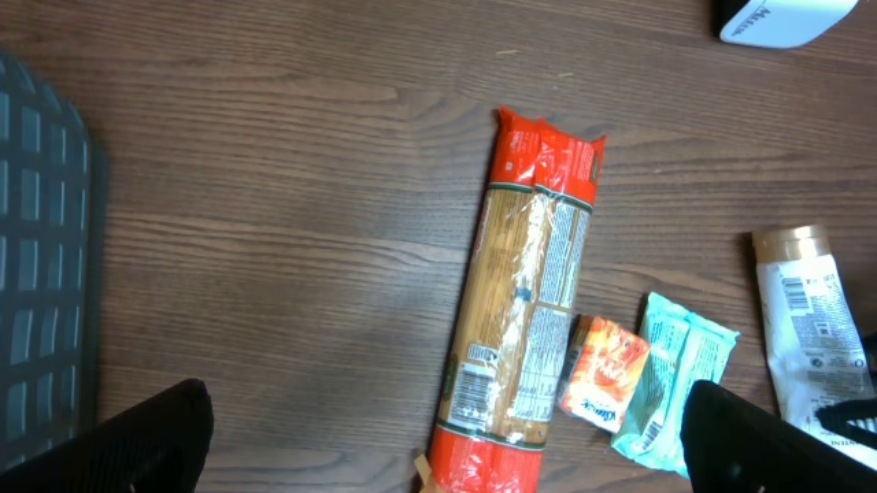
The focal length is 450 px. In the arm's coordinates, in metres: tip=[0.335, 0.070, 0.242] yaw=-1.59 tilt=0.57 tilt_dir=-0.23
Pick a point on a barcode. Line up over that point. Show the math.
Barcode: at (470, 403)
Going straight down, the gripper lands at: (395, 324)
Error right in the picture: about 0.053 m
Error up in the picture: about -0.053 m
Picture right, in the arm's axes = (cos(yaw), sin(yaw)) = (cos(-1.59), sin(-1.59)) = (-0.019, -1.000)
Picture up, in the arm's axes = (-sin(yaw), cos(yaw)) = (1.000, -0.019)
Move = error right * picture right + error up * picture up = 0.053 * (-0.019, -1.000) + (-0.053) * (1.000, -0.019) = (-0.054, -0.052) m
Goal = tip + move = (0.335, 0.070) + (-0.054, -0.052) = (0.281, 0.018) m
Length of the move = sqrt((-0.054)^2 + (-0.052)^2) = 0.075 m
Lined up before moving (within 0.02 m)? 0.075 >= 0.02, so no
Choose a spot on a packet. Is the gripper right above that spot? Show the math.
Packet: at (692, 343)
Going straight down, the gripper lands at: (395, 324)
Error right in the picture: about 0.232 m
Error up in the picture: about -0.013 m
Picture right, in the arm's axes = (cos(yaw), sin(yaw)) = (cos(-1.59), sin(-1.59)) = (-0.019, -1.000)
Picture up, in the arm's axes = (-sin(yaw), cos(yaw)) = (1.000, -0.019)
Move = error right * picture right + error up * picture up = 0.232 * (-0.019, -1.000) + (-0.013) * (1.000, -0.019) = (-0.017, -0.232) m
Goal = tip + move = (0.335, 0.070) + (-0.017, -0.232) = (0.318, -0.162) m
Length of the move = sqrt((-0.017)^2 + (-0.232)^2) = 0.233 m
Lined up (within 0.02 m)? 0.233 >= 0.02, so no
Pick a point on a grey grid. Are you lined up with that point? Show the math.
Grey grid: at (44, 136)
Going straight down, the gripper lands at: (395, 324)
Error right in the picture: about -0.204 m
Error up in the picture: about 0.111 m
Picture right, in the arm's axes = (cos(yaw), sin(yaw)) = (cos(-1.59), sin(-1.59)) = (-0.019, -1.000)
Picture up, in the arm's axes = (-sin(yaw), cos(yaw)) = (1.000, -0.019)
Move = error right * picture right + error up * picture up = -0.204 * (-0.019, -1.000) + 0.111 * (1.000, -0.019) = (0.115, 0.202) m
Goal = tip + move = (0.335, 0.070) + (0.115, 0.202) = (0.450, 0.272) m
Length of the move = sqrt(0.115^2 + 0.202^2) = 0.232 m
Lined up (within 0.02 m)? 0.232 >= 0.02, so no
